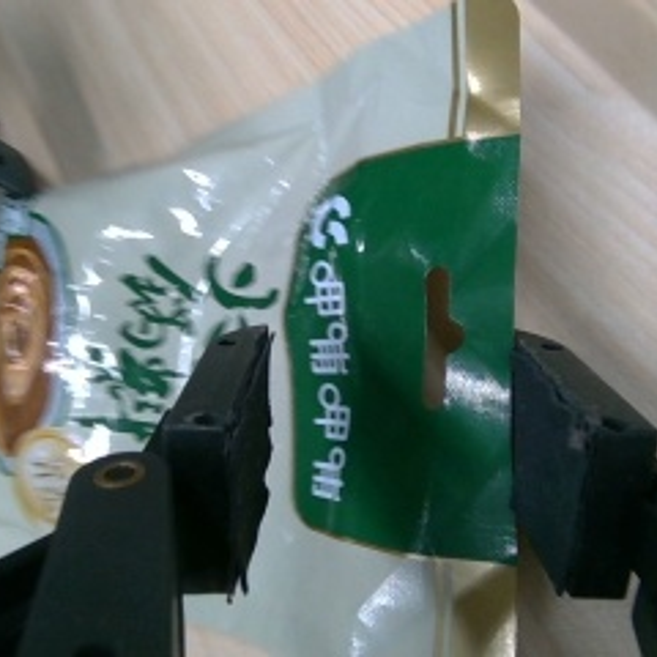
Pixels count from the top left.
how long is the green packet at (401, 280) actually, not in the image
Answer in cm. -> 7.8
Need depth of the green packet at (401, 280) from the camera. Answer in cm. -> 11.4
